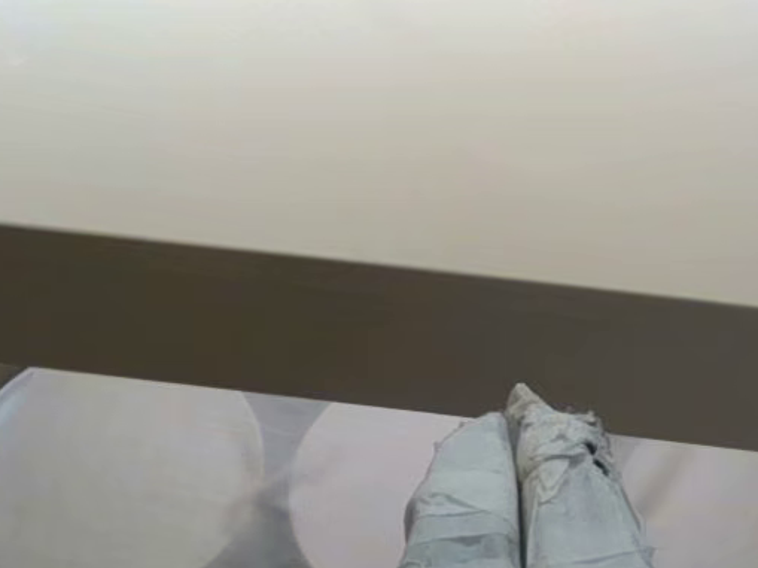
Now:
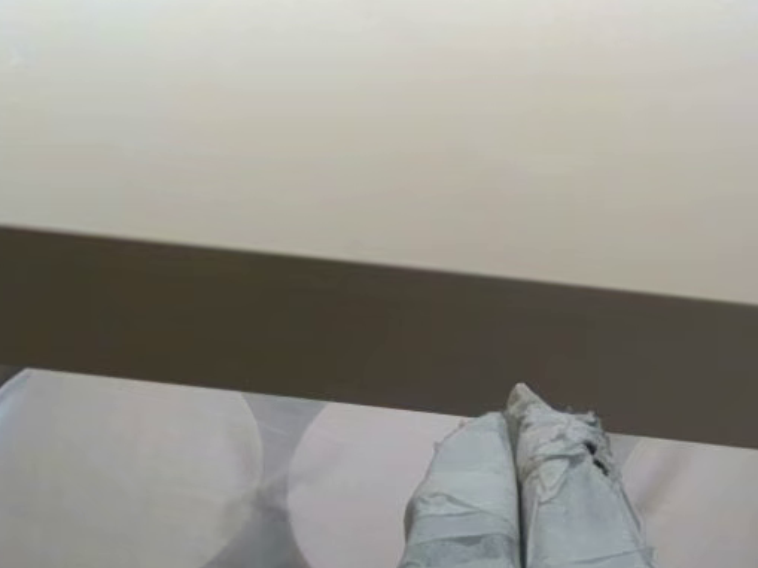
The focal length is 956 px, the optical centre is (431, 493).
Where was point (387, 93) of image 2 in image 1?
[392, 95]
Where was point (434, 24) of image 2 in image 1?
[438, 27]
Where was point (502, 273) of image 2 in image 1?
[505, 275]
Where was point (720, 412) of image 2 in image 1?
[721, 414]
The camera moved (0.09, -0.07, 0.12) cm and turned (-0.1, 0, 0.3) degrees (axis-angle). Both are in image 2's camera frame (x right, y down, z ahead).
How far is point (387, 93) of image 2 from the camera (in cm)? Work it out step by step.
Same point in image 1: (392, 95)
Lens distortion: small
Without the rotation = (392, 95) rotated by (0.1, 0, -0.3) degrees = (390, 93)
Shift in x = 390 - 387 = 3 px, too small to triangulate
Depth ≈ 37.3 cm
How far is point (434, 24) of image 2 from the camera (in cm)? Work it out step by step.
Same point in image 1: (438, 27)
Lens distortion: small
Without the rotation = (438, 27) rotated by (0.1, 0, -0.3) degrees = (436, 25)
Shift in x = 436 - 434 = 2 px, too small to triangulate
Depth ≈ 39.8 cm
